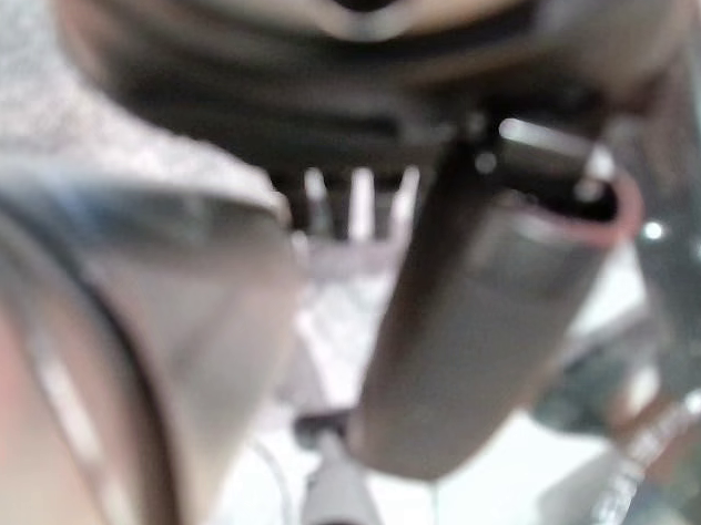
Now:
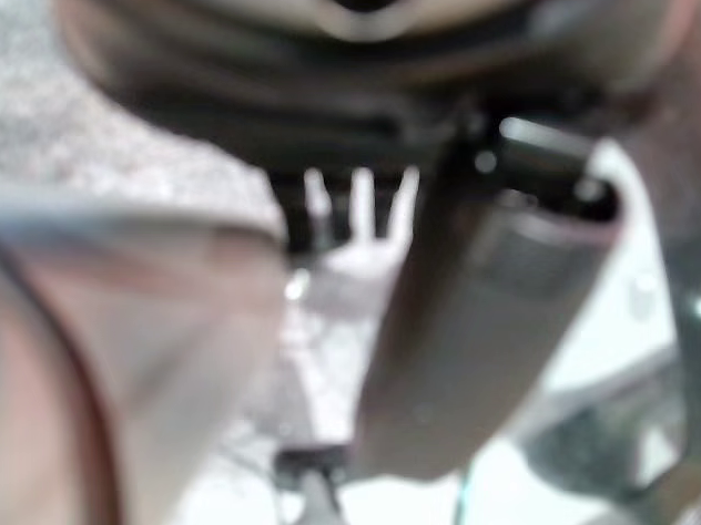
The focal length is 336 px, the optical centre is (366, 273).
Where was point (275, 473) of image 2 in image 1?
[294, 435]
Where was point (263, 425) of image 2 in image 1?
[279, 394]
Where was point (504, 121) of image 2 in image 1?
on the gripper
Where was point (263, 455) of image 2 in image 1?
[282, 421]
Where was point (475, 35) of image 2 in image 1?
on the gripper
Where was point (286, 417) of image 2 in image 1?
[300, 386]
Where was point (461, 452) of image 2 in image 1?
on the gripper
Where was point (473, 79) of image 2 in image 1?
on the gripper
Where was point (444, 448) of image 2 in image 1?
on the gripper
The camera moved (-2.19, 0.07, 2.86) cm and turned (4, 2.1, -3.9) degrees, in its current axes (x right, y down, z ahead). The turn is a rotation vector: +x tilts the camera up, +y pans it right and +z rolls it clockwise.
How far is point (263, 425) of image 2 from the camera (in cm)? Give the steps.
In image 1: (279, 394)
Lens distortion: small
Without the rotation = (279, 394) rotated by (-4, -2.1, 3.9) degrees = (254, 416)
Disparity in x = 254 - 263 = -9 px, too small to triangulate
Estimated depth ≈ 47.7 cm
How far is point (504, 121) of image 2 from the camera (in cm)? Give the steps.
In image 1: it moves with the camera, so can't triangulate
Estimated depth ≈ 5.1 cm
